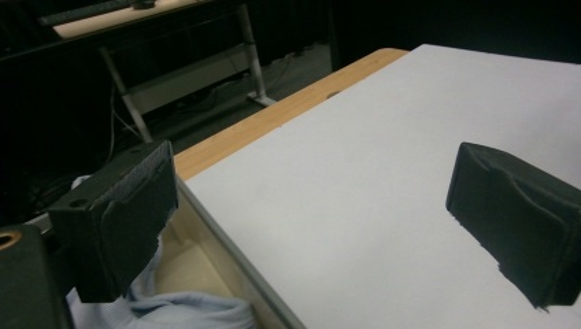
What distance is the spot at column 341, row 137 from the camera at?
about 0.404 metres
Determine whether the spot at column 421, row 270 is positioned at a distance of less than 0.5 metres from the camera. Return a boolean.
true
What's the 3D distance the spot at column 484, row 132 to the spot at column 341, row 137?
about 0.177 metres
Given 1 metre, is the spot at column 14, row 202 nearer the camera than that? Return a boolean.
false
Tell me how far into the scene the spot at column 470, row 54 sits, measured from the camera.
about 0.557 metres
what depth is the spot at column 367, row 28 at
about 1.345 metres
